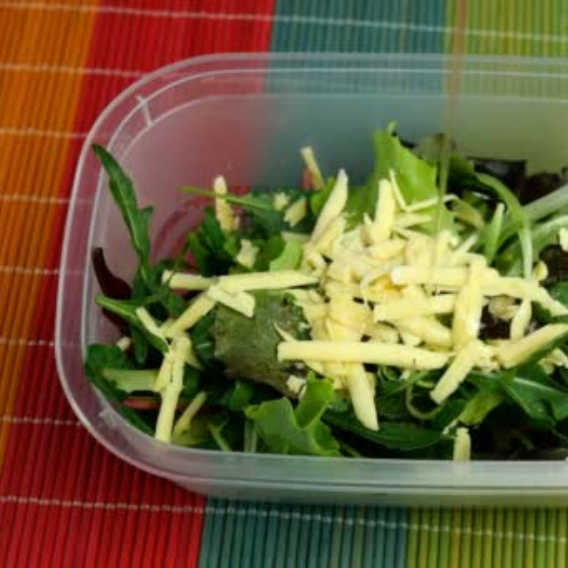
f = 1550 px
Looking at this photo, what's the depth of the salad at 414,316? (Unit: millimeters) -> 399 mm
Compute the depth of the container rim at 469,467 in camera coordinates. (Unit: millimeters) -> 381 mm
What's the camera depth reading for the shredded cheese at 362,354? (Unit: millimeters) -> 394 mm
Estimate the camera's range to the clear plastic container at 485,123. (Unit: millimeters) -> 446 mm
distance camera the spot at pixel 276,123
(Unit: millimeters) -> 449 mm
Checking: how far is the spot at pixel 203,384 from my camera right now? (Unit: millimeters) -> 418 mm
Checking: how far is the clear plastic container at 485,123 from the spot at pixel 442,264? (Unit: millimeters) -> 57 mm
